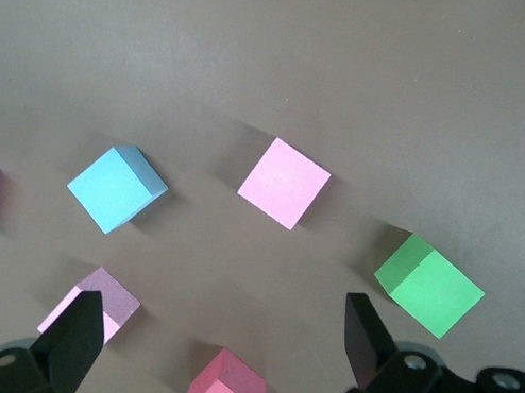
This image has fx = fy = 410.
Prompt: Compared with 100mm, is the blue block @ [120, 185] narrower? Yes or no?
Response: Yes.

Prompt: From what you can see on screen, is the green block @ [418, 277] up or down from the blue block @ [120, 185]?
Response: Down.

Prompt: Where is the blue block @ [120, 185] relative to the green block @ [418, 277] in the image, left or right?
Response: Left.

